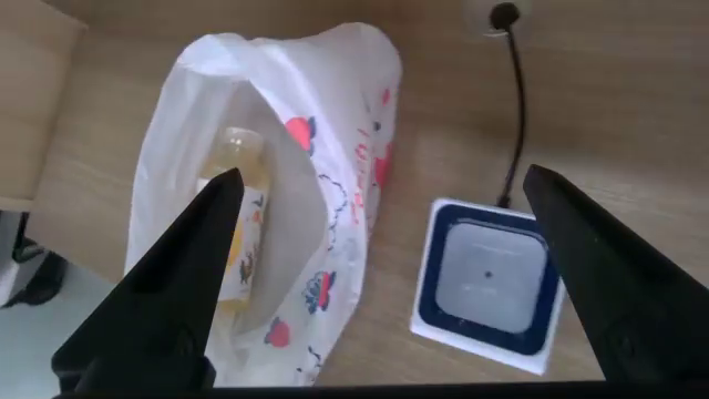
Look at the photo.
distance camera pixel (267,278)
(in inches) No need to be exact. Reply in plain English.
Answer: It's about 14 in away.
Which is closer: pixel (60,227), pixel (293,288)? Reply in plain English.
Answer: I'd say pixel (293,288).
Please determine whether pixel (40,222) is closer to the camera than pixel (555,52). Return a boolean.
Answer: False
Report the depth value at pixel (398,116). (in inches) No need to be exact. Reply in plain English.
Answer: Its depth is about 13 in.
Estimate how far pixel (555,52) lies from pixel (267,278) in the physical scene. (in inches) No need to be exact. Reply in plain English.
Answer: roughly 13 in
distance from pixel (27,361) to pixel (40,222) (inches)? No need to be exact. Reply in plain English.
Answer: 65 in or so.
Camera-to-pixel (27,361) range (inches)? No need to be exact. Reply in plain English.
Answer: Estimated at 63 in.
